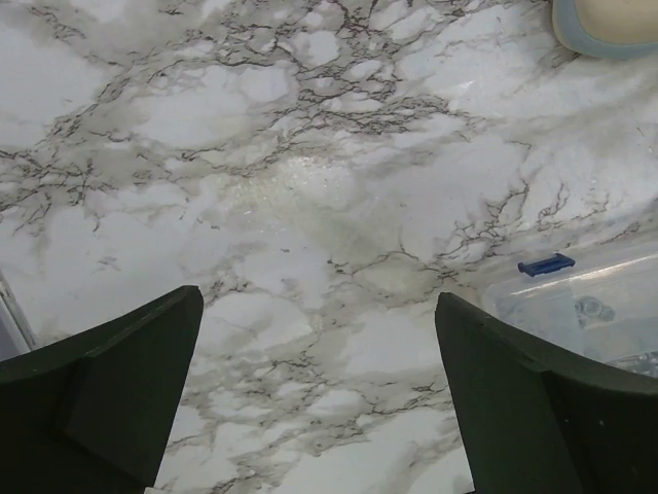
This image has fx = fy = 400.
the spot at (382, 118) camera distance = 27.3 centimeters
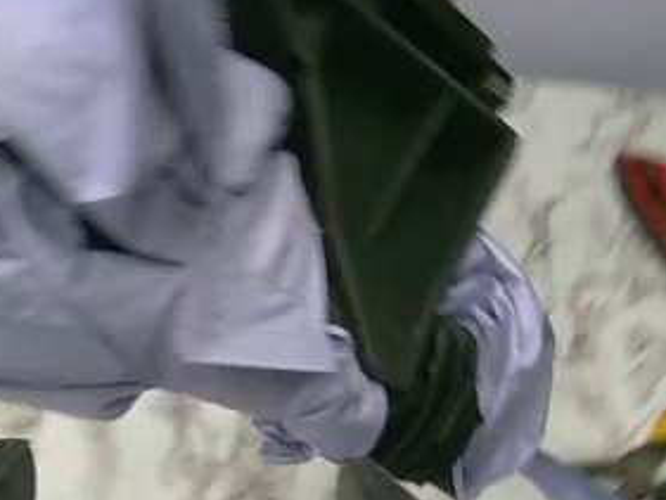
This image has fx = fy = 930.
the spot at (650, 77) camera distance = 86.3 centimeters
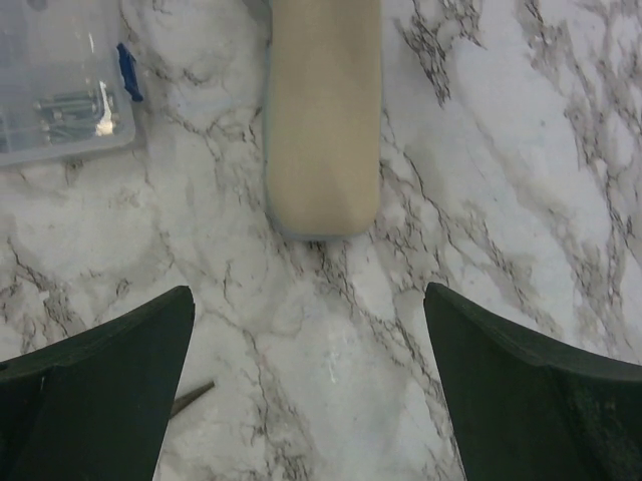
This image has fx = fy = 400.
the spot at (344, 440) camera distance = 28.3 centimeters
